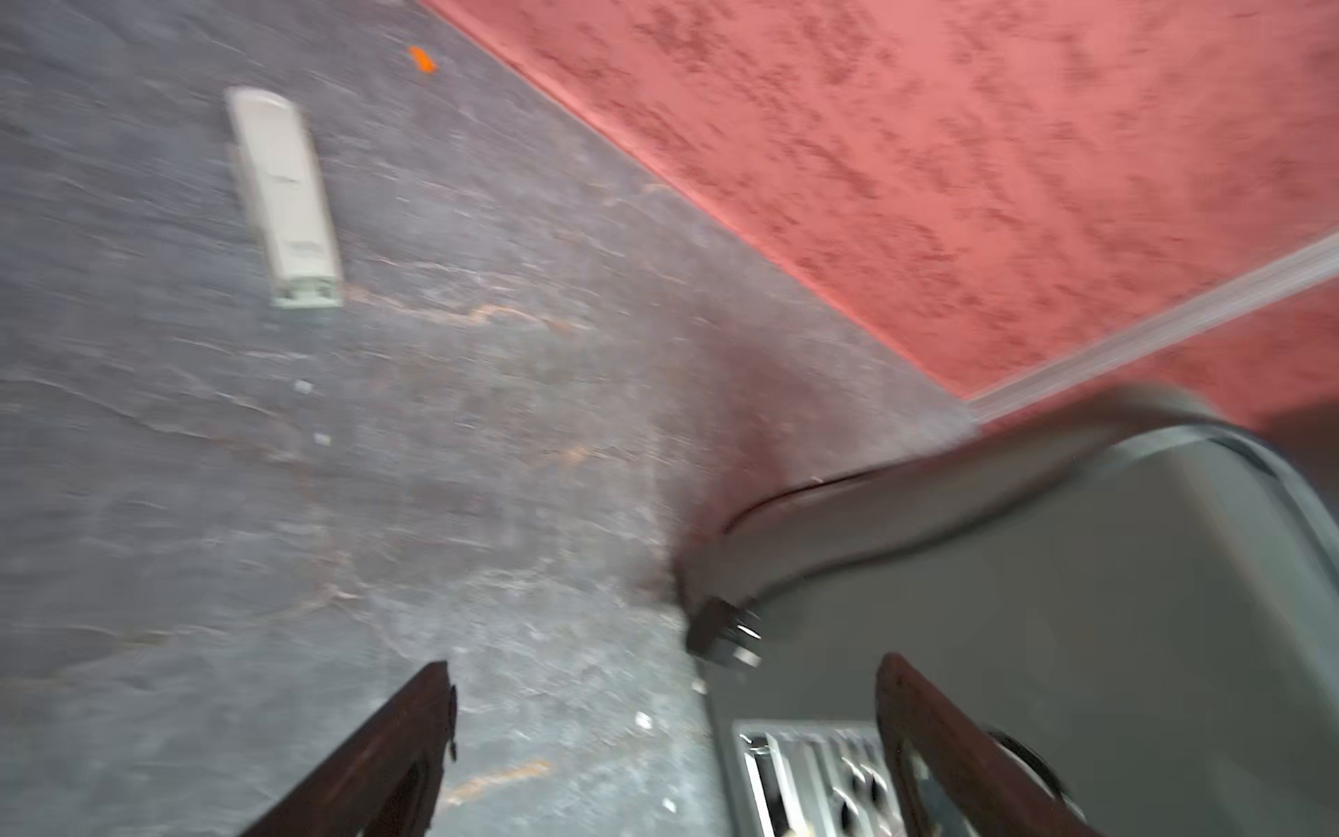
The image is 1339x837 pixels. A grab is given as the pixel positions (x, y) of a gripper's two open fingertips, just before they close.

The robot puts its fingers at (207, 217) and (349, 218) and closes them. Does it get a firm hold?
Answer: Yes

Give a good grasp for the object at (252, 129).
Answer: [[221, 212], [338, 216]]

